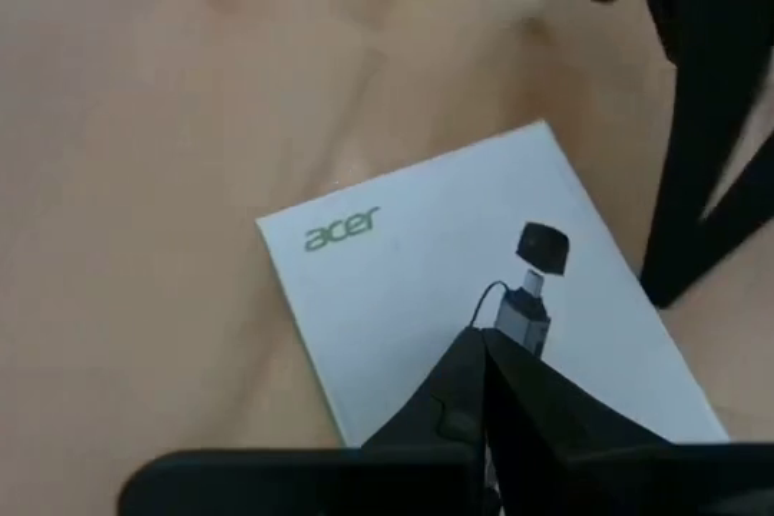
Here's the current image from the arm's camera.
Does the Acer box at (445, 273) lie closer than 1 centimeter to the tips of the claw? No.
